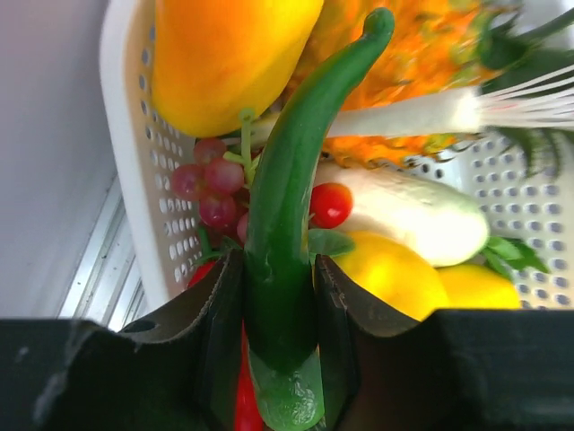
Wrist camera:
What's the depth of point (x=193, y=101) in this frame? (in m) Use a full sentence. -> Point (x=193, y=101) has a depth from the camera of 0.147 metres.
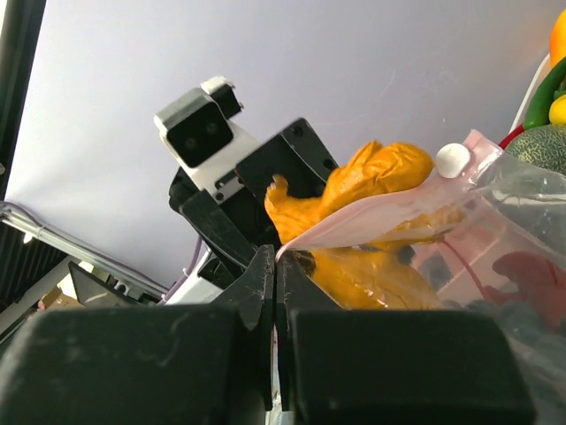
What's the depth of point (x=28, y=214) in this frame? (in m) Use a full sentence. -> Point (x=28, y=214) has a depth from the camera of 0.857 metres.
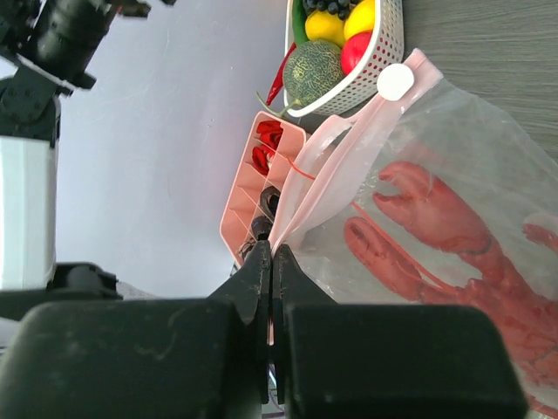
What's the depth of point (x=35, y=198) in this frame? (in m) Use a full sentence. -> Point (x=35, y=198) has a depth from the camera of 0.382 metres.
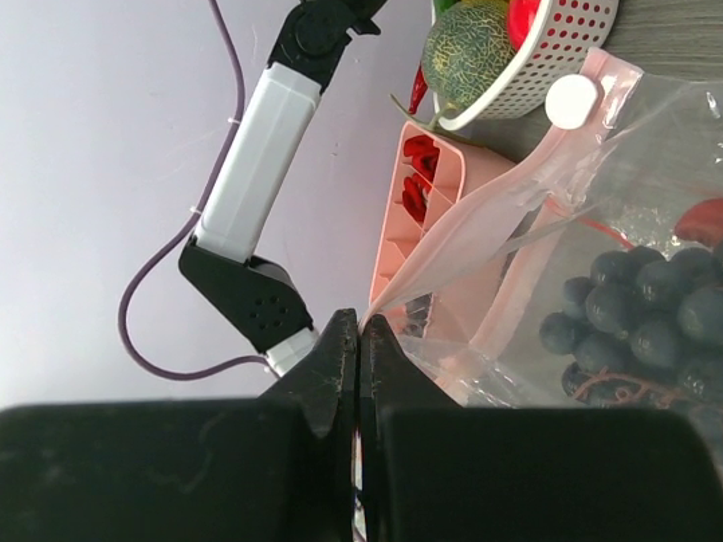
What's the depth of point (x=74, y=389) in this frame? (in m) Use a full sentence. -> Point (x=74, y=389) has a depth from the camera of 0.815 metres.
